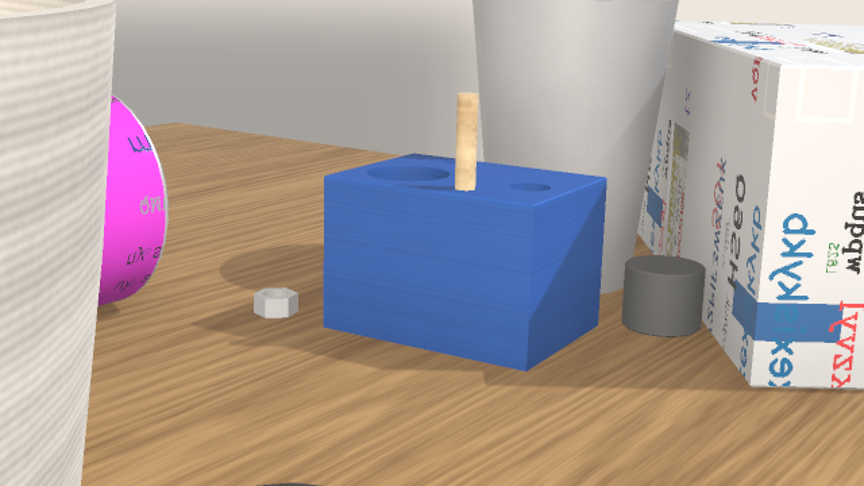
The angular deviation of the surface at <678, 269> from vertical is 89°.
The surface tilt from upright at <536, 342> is 0°.
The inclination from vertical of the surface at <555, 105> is 6°.
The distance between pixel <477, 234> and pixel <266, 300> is 8.2 centimetres.
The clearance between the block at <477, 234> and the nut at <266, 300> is 1.5 centimetres.
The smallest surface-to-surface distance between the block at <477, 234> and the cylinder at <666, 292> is 0.8 centimetres.
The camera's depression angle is 14°.
